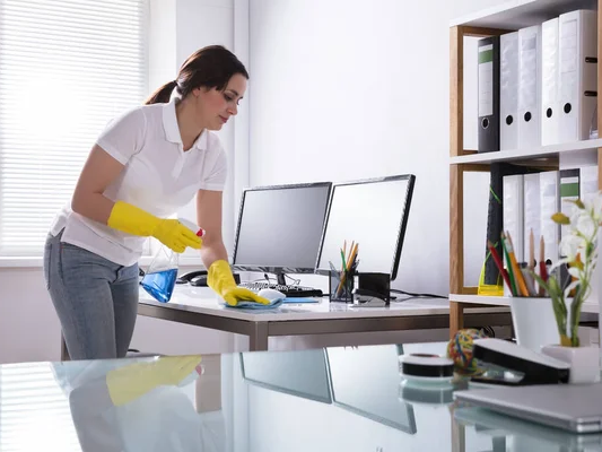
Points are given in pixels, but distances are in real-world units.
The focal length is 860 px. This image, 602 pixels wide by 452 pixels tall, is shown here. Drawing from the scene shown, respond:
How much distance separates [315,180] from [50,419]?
2.89m

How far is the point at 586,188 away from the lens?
1795 millimetres

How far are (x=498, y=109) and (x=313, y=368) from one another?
42.5 inches

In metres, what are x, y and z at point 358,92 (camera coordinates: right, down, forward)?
(0.23, -0.52, 3.35)

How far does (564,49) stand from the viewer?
1.80 m

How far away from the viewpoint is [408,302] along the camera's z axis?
264 cm

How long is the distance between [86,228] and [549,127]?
123 centimetres

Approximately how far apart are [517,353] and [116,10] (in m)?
3.83

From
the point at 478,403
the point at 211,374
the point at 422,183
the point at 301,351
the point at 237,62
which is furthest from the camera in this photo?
the point at 422,183

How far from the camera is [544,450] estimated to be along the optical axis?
2.28 feet

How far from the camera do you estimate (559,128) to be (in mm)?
1825

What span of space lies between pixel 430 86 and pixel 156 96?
948 millimetres

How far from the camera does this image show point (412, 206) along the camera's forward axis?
301 cm

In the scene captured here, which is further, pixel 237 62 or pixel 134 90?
pixel 134 90

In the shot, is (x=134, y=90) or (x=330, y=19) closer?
(x=330, y=19)

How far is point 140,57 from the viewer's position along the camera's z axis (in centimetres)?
443

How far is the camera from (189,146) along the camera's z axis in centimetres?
250

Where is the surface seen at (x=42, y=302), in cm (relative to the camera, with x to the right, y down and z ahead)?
(-120, 35, 395)

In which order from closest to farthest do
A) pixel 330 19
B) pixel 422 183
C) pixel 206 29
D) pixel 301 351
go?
pixel 301 351 < pixel 422 183 < pixel 330 19 < pixel 206 29

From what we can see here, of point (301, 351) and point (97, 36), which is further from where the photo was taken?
point (97, 36)

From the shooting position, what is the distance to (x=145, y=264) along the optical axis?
13.7 feet

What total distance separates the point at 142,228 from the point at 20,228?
2072 mm

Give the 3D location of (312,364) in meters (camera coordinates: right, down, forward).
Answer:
(0.02, 0.20, 1.21)
